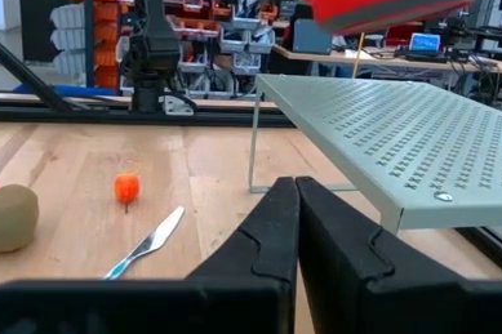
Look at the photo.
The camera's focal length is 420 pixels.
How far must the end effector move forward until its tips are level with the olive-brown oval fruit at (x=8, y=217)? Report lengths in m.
0.214 metres.
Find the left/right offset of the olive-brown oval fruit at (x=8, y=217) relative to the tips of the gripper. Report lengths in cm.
22.7 centimetres left.
